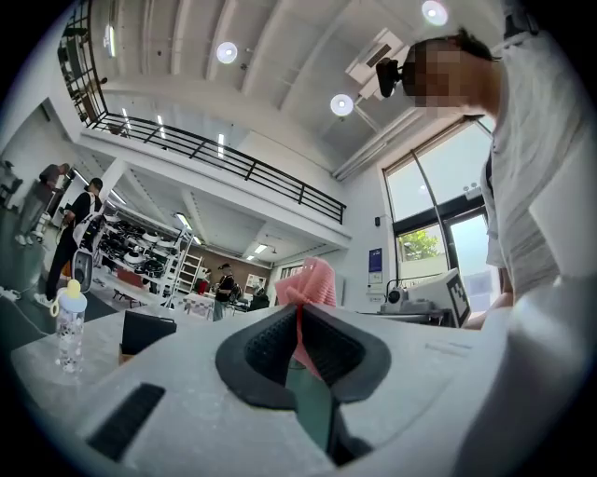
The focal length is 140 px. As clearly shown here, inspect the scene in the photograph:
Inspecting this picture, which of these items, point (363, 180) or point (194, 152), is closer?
point (194, 152)

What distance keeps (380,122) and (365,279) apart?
13.737 ft

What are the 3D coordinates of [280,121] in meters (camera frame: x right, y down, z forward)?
(-0.598, -3.651, 3.811)

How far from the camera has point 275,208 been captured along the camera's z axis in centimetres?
278.1

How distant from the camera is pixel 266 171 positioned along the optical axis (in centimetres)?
316.7

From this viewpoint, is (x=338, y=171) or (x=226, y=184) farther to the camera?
(x=338, y=171)

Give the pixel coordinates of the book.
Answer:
(147, 331)

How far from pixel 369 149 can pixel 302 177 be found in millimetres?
2056

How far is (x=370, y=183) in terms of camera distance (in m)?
3.451

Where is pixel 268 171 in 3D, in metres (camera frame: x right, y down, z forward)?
(-0.750, -1.531, 3.239)

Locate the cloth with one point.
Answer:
(307, 285)

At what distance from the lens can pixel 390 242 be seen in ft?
8.337

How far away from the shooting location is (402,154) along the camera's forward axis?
9.416ft

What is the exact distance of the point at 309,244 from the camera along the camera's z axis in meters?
4.475

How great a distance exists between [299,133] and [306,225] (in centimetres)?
326.9

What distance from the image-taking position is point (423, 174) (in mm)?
2357

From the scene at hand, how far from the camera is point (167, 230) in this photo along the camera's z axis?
2.093 metres

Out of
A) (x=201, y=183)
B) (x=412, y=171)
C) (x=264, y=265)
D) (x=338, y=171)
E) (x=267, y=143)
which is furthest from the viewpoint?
(x=264, y=265)

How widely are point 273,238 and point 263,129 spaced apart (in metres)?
3.426
